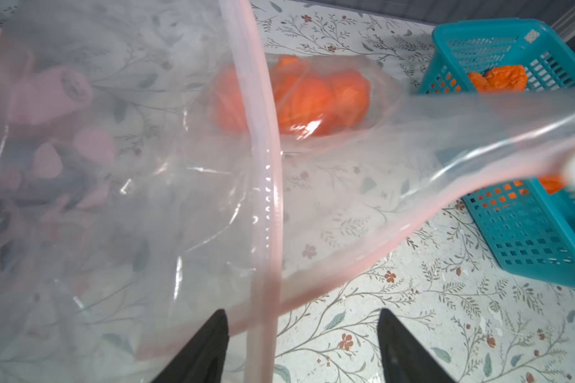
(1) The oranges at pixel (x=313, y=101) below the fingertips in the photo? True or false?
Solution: False
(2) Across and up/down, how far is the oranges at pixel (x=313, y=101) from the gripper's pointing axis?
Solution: Right 0.4 in and up 2.8 in
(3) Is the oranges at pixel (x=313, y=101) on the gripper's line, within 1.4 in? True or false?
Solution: False
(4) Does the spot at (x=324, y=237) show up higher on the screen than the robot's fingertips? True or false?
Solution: True
